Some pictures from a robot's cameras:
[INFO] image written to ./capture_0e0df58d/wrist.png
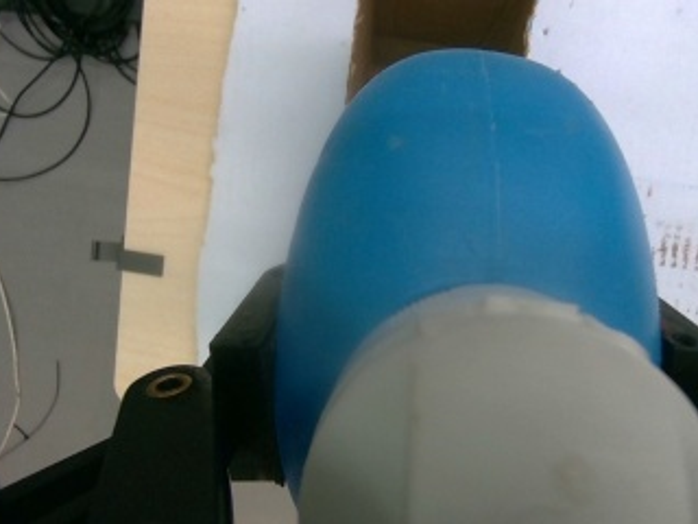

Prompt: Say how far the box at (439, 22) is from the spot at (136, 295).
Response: About 0.377 m

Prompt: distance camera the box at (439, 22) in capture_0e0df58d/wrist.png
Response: About 0.363 m

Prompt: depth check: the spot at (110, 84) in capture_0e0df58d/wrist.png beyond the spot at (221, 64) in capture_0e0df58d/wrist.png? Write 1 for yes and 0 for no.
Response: 1

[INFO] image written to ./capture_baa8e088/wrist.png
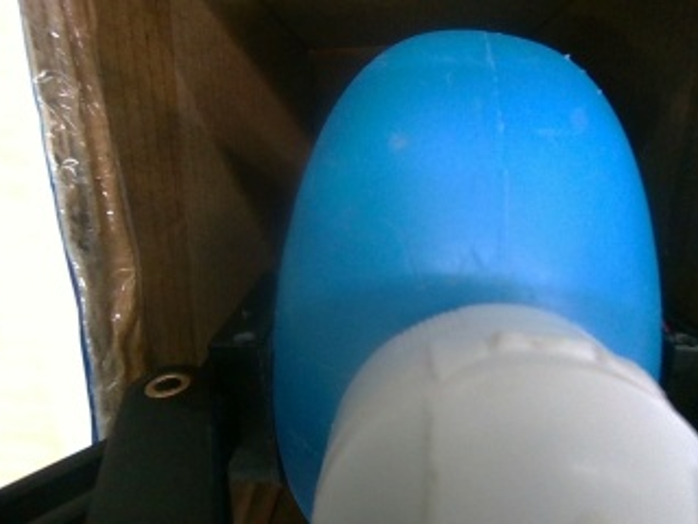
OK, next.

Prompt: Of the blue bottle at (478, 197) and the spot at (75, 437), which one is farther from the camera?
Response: The spot at (75, 437)

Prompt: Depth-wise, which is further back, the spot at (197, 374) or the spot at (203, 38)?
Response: The spot at (203, 38)

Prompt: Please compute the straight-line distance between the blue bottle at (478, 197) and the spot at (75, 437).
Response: About 0.300 m

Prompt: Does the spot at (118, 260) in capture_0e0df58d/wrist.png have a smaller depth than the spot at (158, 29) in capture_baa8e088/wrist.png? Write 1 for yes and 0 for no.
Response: 0

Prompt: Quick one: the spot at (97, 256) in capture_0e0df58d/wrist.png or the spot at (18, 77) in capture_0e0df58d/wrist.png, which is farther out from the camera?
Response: The spot at (18, 77) in capture_0e0df58d/wrist.png

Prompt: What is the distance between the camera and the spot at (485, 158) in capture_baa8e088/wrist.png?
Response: About 0.068 m

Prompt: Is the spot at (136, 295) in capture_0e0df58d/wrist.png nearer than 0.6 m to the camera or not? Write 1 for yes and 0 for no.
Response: 1

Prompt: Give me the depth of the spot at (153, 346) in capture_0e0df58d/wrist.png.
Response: About 0.494 m

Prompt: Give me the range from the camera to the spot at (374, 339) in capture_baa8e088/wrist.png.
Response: About 0.072 m

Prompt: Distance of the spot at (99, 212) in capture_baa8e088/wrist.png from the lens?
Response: About 0.067 m

